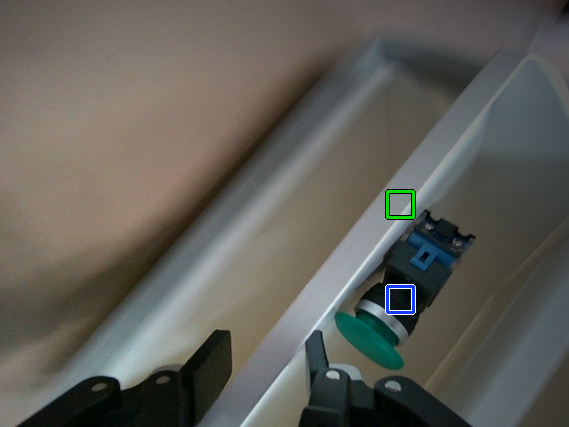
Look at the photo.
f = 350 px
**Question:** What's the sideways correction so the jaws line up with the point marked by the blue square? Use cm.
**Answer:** Right: 6.3 centimeters

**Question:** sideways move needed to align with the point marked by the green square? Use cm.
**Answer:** Right: 5.7 centimeters

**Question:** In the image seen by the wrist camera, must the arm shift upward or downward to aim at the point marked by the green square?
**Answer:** Up

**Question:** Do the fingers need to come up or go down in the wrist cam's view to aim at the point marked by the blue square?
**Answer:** Up

